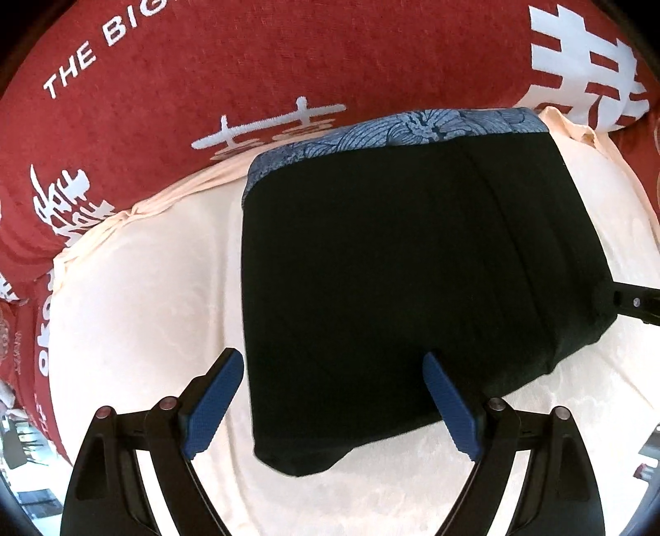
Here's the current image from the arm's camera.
[request] How much larger is the depth of point [199, 314] than that of the red blanket at [248, 74], in millimetres?
[reply] Roughly 87 mm.
[request] What's the z-distance of point [337, 140] from the camera, in millimetres?
[reply] Roughly 147 mm.
[request] Tell me how far into the scene point [280, 130] sits, measured from the camera. Report lengths in millimetres.
[reply] Roughly 210 mm.
[request] Quick sanity check: point [386, 379] more than 60 mm out from the camera?
[reply] Yes.
[request] Which object, point [514, 117] or point [123, 205], has more distance to the camera?
[reply] Point [123, 205].
